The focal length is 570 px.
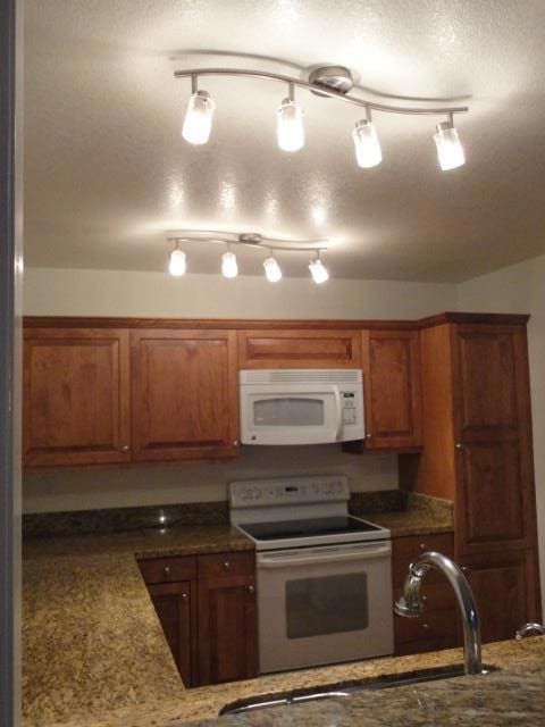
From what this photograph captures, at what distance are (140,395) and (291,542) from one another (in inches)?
44.2

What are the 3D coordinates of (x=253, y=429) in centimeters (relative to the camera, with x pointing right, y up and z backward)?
(-11, -37, -323)

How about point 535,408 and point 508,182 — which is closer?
point 508,182

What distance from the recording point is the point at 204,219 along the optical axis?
8.22ft

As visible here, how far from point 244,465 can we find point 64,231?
174cm

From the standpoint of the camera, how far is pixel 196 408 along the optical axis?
3191 mm

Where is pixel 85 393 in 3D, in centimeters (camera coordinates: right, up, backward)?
(-99, -16, -305)

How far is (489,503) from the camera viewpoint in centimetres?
323

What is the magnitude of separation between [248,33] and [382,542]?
2.61m

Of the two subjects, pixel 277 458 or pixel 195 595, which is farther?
pixel 277 458

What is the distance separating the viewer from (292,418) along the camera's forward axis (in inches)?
130

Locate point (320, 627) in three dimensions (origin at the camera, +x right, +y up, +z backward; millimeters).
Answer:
(253, -1385, -3006)

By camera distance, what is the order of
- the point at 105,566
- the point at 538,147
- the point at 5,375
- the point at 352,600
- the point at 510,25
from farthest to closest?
the point at 352,600 → the point at 105,566 → the point at 538,147 → the point at 510,25 → the point at 5,375

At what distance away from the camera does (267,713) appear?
614 millimetres

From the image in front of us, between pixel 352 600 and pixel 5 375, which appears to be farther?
pixel 352 600

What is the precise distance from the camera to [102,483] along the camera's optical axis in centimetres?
332

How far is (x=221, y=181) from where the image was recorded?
210 centimetres

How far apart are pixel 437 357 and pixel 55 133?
240 centimetres

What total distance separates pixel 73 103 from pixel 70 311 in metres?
1.93

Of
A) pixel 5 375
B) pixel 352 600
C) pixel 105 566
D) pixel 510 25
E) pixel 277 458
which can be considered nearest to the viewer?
pixel 5 375

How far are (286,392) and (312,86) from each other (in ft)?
6.85

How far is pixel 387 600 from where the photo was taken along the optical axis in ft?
10.2

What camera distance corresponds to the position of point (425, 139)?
5.86ft
